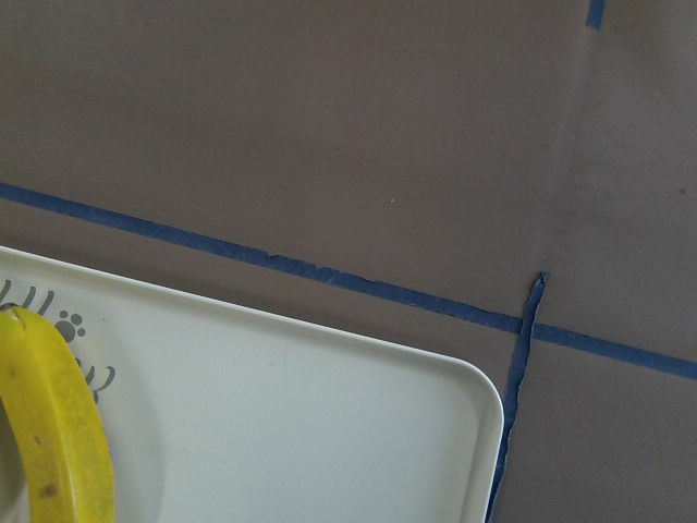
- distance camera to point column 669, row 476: 30.2 centimetres
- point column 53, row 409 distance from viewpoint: 27.3 centimetres
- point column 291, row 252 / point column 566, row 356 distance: 18.3 centimetres
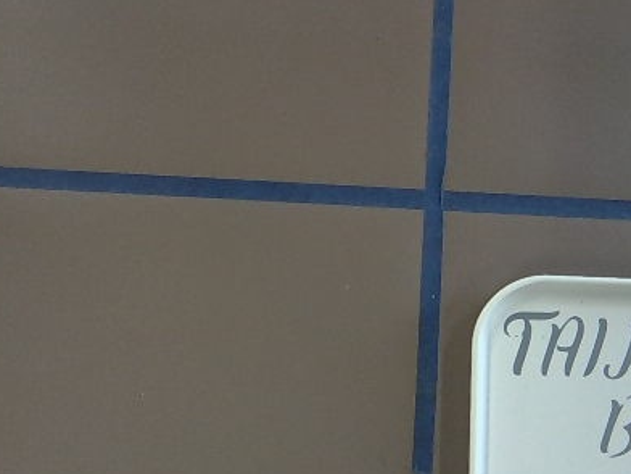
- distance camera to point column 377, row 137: 37.0 centimetres
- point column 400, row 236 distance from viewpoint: 36.6 centimetres
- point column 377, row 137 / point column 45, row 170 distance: 16.3 centimetres
